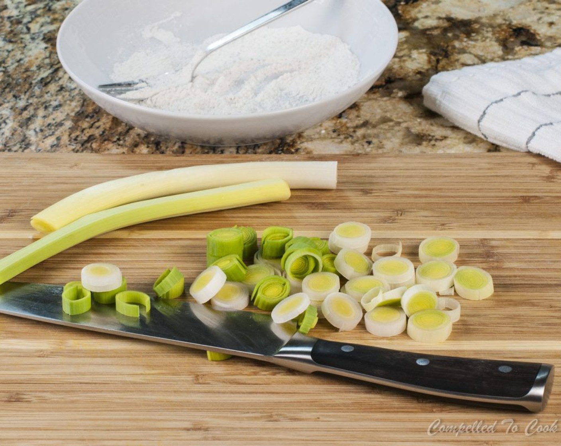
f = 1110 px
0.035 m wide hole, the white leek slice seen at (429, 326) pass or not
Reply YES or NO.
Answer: YES
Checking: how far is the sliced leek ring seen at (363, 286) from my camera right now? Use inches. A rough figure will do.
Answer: Somewhere near 24 in.
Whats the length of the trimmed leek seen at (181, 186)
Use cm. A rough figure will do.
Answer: 19 cm end to end.
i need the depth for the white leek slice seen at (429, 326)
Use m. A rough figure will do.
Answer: 0.57 m.
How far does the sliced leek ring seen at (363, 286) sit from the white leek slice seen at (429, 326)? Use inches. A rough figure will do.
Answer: I get 2 in.
